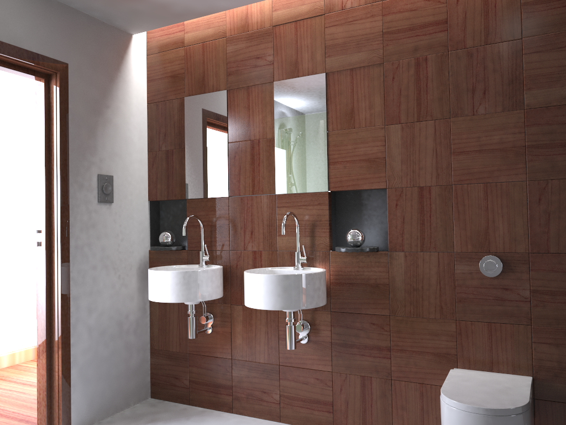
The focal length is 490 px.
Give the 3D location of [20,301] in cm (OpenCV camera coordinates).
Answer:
(-218, 74, 407)

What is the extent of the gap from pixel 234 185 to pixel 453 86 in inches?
51.5

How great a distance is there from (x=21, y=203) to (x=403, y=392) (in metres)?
3.40

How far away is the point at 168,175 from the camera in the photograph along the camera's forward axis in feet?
10.2

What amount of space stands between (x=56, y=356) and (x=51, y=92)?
141 cm

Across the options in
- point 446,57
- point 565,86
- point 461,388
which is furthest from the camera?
point 446,57

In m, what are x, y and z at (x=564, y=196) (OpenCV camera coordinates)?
(1.21, -0.07, 2.10)

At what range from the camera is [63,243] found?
2613 mm

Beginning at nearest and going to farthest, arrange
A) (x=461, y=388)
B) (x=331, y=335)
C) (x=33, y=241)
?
(x=461, y=388)
(x=331, y=335)
(x=33, y=241)

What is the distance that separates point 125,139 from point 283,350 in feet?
5.20

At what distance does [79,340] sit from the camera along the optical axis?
2.69 metres

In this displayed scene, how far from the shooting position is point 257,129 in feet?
9.24

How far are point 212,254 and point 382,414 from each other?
50.9 inches

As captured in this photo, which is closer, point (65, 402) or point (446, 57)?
point (446, 57)

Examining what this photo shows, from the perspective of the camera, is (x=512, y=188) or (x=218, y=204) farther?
(x=218, y=204)

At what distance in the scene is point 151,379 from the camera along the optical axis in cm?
316

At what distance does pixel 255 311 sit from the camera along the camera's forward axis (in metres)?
2.81

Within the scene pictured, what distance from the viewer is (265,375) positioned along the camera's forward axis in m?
2.77

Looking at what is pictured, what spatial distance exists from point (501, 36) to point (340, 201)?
3.63 ft

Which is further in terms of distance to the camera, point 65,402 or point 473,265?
point 65,402

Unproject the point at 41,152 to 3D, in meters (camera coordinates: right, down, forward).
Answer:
(-1.29, -0.32, 2.63)

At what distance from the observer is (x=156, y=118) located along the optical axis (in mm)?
3168

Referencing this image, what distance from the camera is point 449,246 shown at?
2.32m
